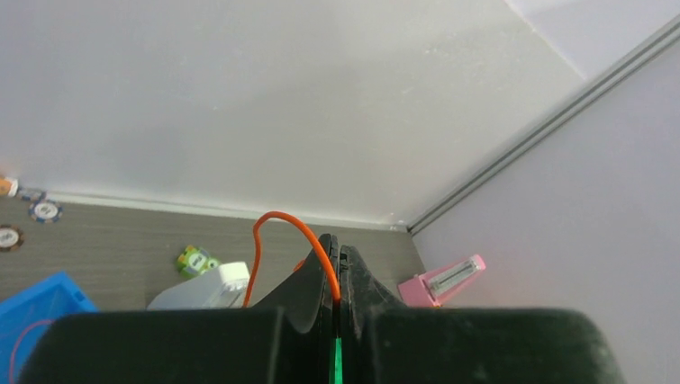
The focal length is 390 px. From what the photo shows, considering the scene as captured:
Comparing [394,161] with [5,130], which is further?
[394,161]

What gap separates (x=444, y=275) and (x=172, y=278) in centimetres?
57.5

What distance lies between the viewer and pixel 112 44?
1.505ft

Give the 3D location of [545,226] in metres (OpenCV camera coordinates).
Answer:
(0.480, 0.080, 0.896)

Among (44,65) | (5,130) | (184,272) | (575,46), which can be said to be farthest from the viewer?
(575,46)

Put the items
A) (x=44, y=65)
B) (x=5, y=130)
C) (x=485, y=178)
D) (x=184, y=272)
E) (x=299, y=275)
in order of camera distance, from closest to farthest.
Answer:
1. (x=299, y=275)
2. (x=44, y=65)
3. (x=5, y=130)
4. (x=184, y=272)
5. (x=485, y=178)

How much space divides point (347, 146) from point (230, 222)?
0.899 feet

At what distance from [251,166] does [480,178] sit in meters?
0.608

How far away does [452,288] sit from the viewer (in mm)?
882

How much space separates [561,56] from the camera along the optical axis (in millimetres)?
732

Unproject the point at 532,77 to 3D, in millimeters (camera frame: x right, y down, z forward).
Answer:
(379, -225, 759)

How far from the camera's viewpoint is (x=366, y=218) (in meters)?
1.035

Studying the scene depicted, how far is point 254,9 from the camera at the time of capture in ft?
1.561

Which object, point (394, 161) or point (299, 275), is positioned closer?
point (299, 275)

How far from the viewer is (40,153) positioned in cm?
54.7

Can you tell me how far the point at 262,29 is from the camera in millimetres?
501

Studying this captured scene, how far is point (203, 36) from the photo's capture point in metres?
0.485

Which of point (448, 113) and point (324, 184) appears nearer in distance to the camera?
point (448, 113)

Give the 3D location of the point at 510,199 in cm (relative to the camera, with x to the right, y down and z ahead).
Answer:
(42.8, 1.8, 96.9)

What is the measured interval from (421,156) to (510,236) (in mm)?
318

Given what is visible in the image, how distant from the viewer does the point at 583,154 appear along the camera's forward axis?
853mm

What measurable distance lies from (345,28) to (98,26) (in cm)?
29.7

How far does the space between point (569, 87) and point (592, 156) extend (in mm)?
157
